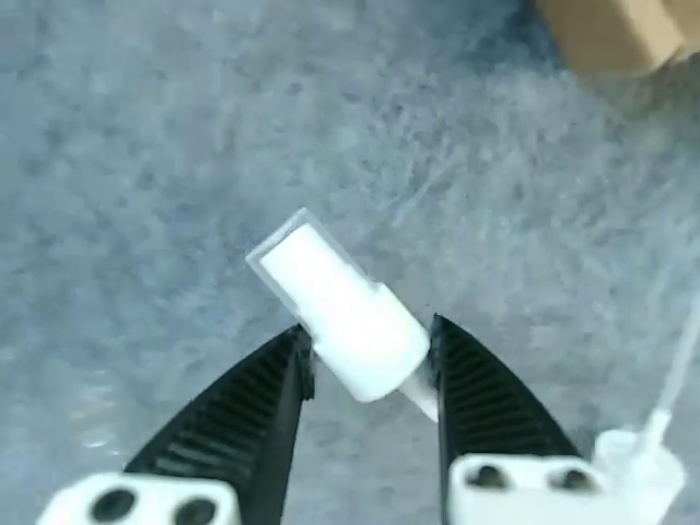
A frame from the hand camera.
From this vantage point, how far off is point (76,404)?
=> 16.9 centimetres.
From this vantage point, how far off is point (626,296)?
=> 13.8 centimetres.
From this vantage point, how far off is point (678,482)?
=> 14.3 centimetres.
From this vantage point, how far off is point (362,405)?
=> 15.9 centimetres.
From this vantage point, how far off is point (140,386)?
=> 16.3 centimetres.
